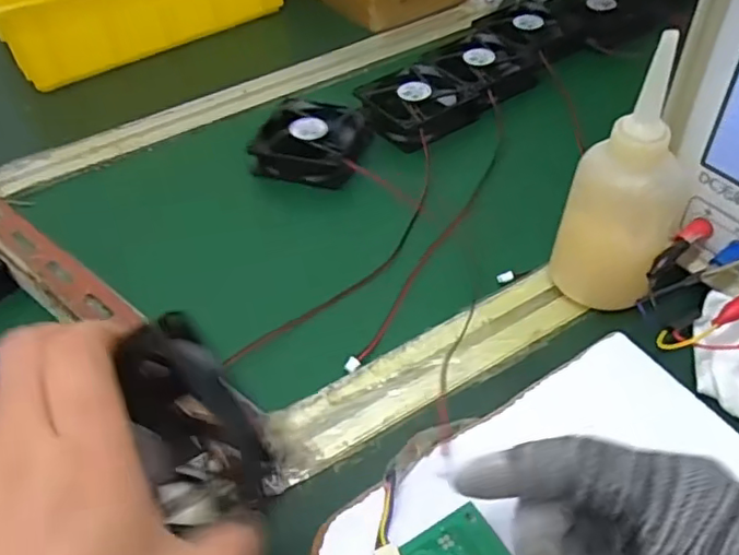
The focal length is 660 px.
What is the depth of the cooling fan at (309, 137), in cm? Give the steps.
Endpoints: (248, 143), (368, 143)
Actual span: about 9.8 cm
Span in the image = 368 - 248 = 120 px
Distance = focal length * actual span / span in the image = 660 * 9.8 / 120 = 53.9 cm
